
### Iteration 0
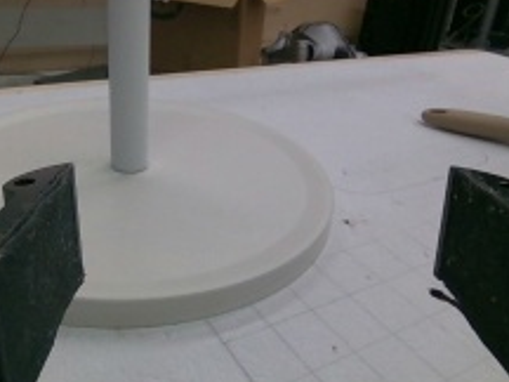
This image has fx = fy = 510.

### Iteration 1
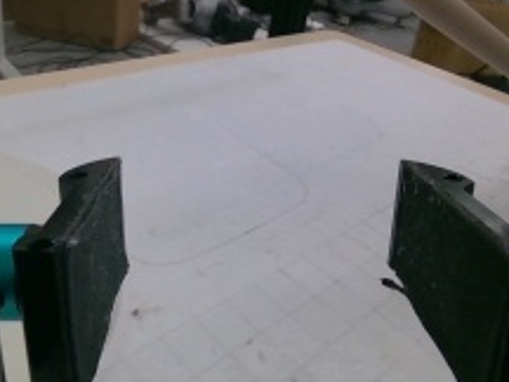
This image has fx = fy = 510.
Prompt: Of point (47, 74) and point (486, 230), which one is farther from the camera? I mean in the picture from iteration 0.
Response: Point (47, 74)

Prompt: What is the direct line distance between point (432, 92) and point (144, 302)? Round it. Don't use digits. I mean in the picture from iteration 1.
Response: Seventeen inches

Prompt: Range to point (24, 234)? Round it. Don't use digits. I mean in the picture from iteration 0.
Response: Three inches

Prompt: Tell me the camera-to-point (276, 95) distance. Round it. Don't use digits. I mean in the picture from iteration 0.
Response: Seventeen inches

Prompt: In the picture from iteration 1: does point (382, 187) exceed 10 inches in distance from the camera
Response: Yes

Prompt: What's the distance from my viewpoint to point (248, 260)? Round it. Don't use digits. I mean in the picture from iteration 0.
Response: Eight inches

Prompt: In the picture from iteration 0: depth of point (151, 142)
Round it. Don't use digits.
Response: Twelve inches

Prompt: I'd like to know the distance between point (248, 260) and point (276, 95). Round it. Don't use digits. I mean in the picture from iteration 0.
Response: Ten inches

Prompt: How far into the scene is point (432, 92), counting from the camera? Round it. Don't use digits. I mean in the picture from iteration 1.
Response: Twenty-two inches

